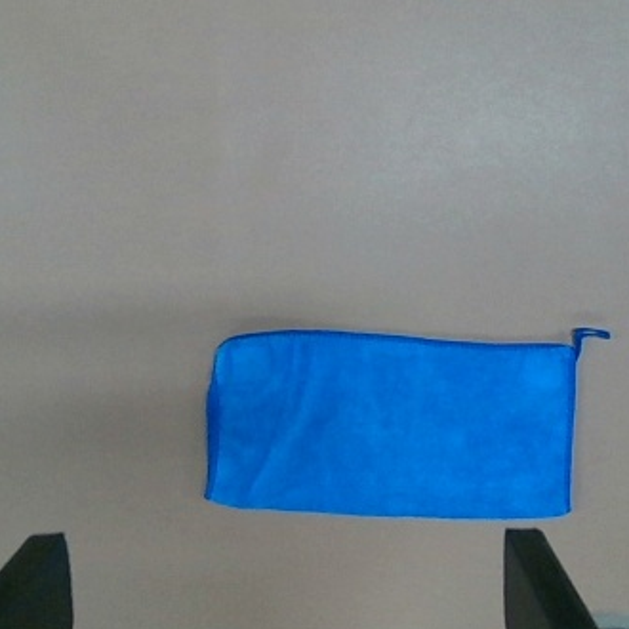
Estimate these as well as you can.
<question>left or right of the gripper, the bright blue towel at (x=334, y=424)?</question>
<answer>Right</answer>
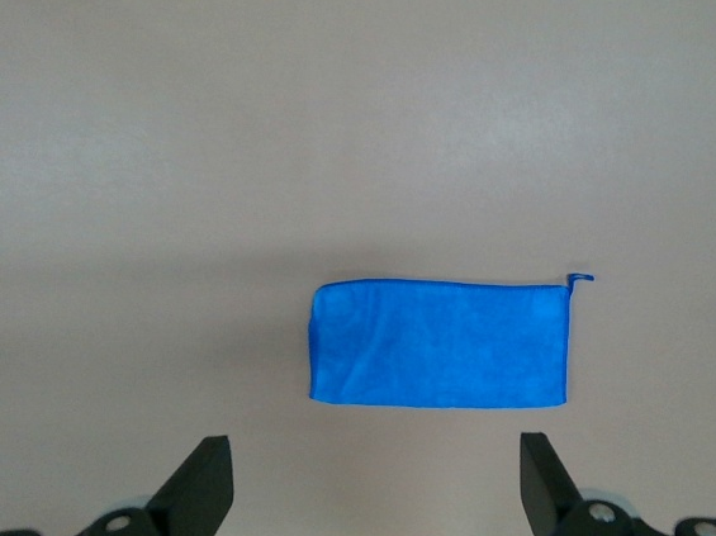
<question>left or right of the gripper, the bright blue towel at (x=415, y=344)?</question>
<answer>Right</answer>
